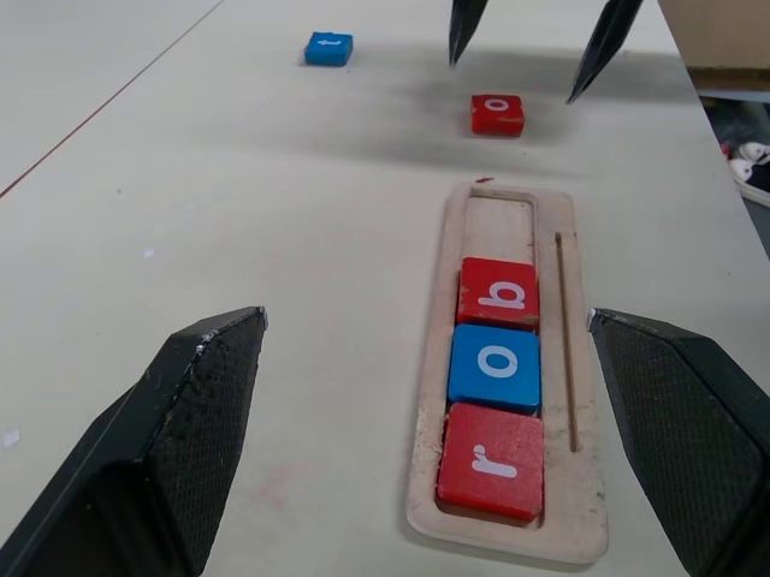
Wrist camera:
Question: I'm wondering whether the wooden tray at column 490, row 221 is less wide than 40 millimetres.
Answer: no

